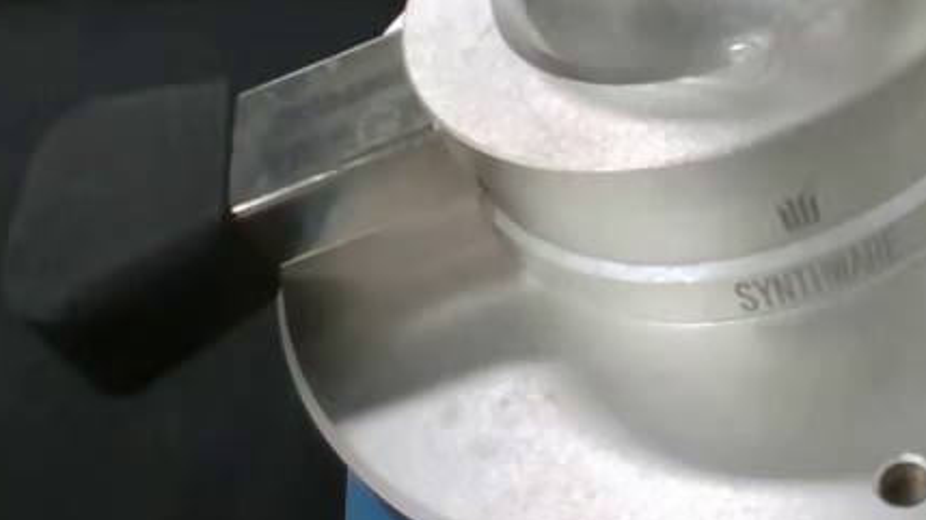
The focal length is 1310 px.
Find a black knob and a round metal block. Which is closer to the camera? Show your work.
Black knob: at (119, 236), depth: about 16.8 cm
Round metal block: at (737, 190), depth: about 14.2 cm
Compare the depths: 14.2 < 16.8
Closer to the camera: round metal block
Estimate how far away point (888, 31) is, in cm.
13.9
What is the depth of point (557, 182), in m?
0.147
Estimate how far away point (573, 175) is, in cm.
14.5
